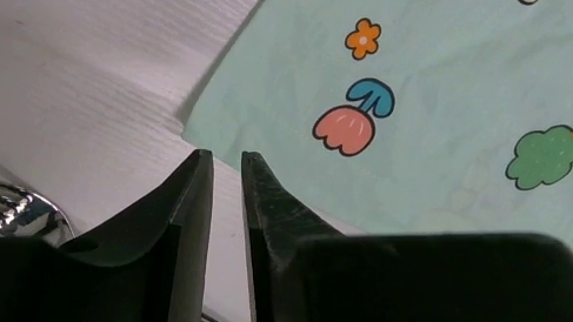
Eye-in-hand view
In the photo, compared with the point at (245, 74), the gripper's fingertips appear lower.
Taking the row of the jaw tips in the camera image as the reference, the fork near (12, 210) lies below it.
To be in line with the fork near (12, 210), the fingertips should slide 3.4 inches to the left.
